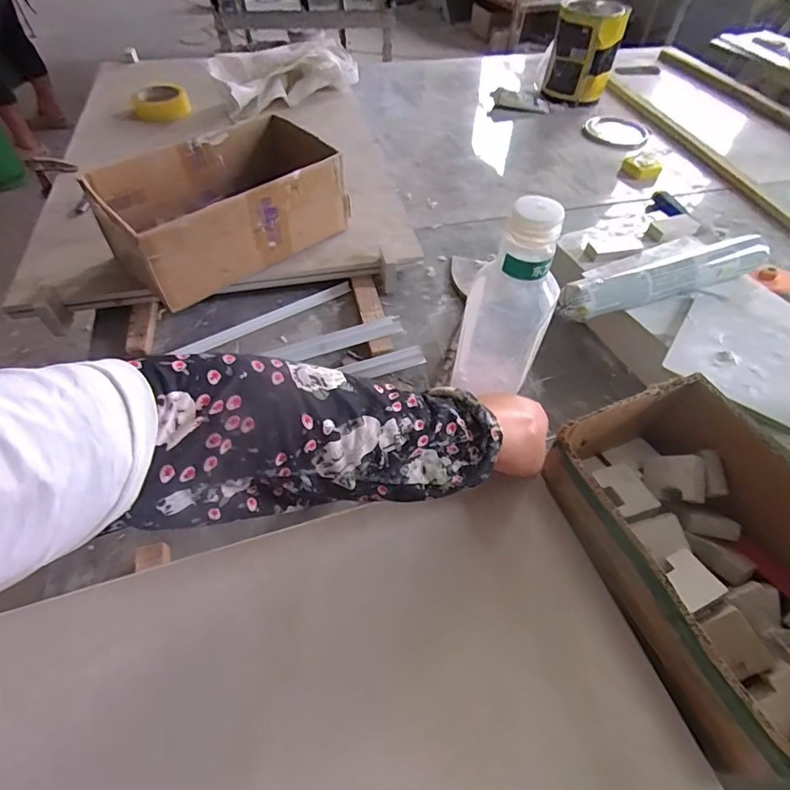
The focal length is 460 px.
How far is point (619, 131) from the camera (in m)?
1.027
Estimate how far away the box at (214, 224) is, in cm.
63.4
